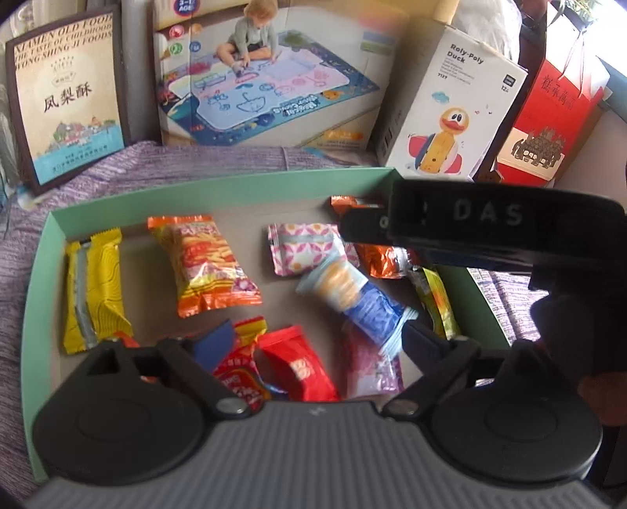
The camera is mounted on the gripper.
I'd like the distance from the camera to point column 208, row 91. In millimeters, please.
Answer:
Somewhere near 308 mm.
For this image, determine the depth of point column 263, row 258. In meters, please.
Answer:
I'd say 0.275 m.
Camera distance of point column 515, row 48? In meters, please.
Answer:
Somewhere near 0.397 m.
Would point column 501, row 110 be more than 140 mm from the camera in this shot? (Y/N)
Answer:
Y
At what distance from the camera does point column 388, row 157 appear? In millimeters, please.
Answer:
Estimated at 386 mm.
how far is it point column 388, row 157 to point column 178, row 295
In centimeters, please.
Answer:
Just about 32.5 cm.
